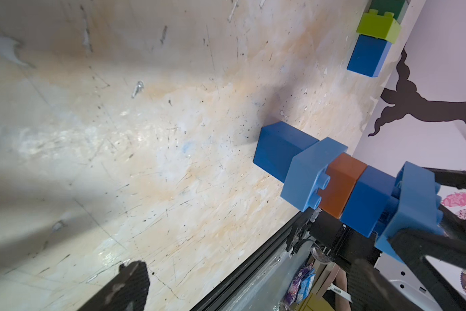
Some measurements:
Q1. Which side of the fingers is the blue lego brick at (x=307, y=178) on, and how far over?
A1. 0.040 meters to the right

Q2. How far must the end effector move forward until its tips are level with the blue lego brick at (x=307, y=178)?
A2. 0.059 meters

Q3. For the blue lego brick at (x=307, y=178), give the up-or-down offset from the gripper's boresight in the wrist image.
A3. 0.006 meters up

